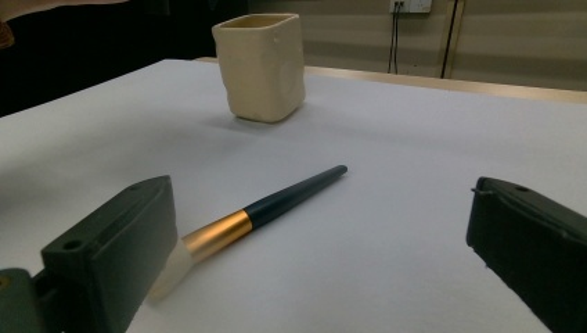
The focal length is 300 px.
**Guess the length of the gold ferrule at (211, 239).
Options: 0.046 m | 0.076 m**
0.046 m

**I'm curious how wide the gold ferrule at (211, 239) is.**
0.018 m

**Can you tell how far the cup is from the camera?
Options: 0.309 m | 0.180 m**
0.309 m

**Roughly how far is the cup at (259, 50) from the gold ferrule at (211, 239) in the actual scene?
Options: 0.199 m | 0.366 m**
0.199 m

